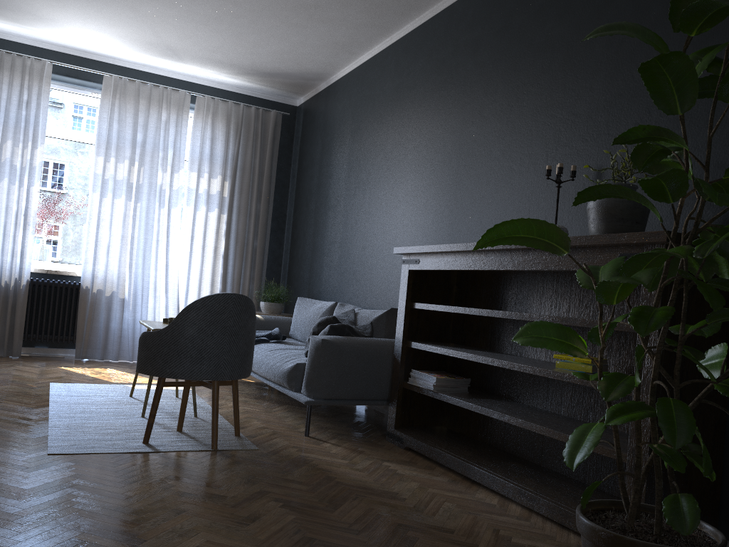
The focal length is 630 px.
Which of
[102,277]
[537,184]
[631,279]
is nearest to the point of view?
[631,279]

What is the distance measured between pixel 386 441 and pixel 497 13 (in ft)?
8.90

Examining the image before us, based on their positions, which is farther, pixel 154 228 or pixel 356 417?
pixel 154 228

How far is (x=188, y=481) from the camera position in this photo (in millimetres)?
2685

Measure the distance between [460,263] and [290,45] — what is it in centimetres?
323

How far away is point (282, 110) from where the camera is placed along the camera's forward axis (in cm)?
712

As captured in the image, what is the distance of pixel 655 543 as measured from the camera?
5.39 feet

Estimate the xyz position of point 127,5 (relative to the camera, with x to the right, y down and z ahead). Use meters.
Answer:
(-1.89, -2.22, 5.04)

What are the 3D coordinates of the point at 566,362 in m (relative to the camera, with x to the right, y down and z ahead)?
(0.89, 0.35, 2.79)

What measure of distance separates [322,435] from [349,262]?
6.81 ft

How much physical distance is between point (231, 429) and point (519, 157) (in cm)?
229

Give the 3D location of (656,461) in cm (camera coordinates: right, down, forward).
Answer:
(79, 48, 171)

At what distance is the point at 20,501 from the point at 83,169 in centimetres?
485

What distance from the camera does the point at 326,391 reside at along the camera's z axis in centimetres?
372

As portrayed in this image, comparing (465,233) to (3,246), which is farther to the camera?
(3,246)

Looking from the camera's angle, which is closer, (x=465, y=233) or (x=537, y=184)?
(x=537, y=184)

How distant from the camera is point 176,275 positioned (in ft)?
21.1

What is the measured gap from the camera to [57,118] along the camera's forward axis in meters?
6.31

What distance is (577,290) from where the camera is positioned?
305cm

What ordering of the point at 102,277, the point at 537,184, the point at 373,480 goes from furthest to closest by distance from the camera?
the point at 102,277, the point at 537,184, the point at 373,480

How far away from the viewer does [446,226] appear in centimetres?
421

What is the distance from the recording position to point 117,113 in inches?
244

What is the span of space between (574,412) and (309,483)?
50.7 inches
